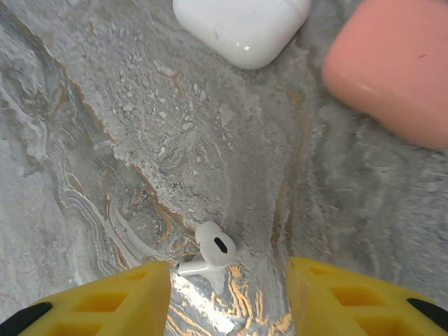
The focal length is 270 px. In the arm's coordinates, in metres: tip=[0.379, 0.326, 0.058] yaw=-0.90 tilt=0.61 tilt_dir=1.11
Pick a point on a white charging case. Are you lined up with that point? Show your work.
White charging case: at (249, 31)
Going straight down, the gripper lands at: (250, 250)
Offset right in the picture: about 0.006 m
Offset up in the picture: about 0.094 m
Picture right, in the arm's axes = (cos(yaw), sin(yaw)) = (cos(-0.90), sin(-0.90)) = (0.622, -0.783)
Picture up, in the arm's axes = (-sin(yaw), cos(yaw)) = (0.783, 0.622)
Move = offset right * picture right + offset up * picture up = 0.006 * (0.622, -0.783) + 0.094 * (0.783, 0.622) = (0.077, 0.054) m
Goal = tip + move = (0.379, 0.326) + (0.077, 0.054) = (0.456, 0.380) m
Distance to move = sqrt(0.077^2 + 0.054^2) = 0.094 m
Lined up (within 0.02 m)? 0.094 >= 0.02, so no
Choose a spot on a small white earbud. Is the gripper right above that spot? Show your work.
Small white earbud: at (217, 246)
Going straight down, the gripper lands at: (250, 250)
Offset right in the picture: about -0.012 m
Offset up in the picture: about 0.003 m
Picture right, in the arm's axes = (cos(yaw), sin(yaw)) = (cos(-0.90), sin(-0.90)) = (0.622, -0.783)
Picture up, in the arm's axes = (-sin(yaw), cos(yaw)) = (0.783, 0.622)
Move = offset right * picture right + offset up * picture up = -0.012 * (0.622, -0.783) + 0.003 * (0.783, 0.622) = (-0.005, 0.011) m
Goal = tip + move = (0.379, 0.326) + (-0.005, 0.011) = (0.374, 0.337) m
Distance to move = sqrt((-0.005)^2 + 0.011^2) = 0.012 m
Lined up (within 0.02 m)? 0.012 < 0.02, so yes
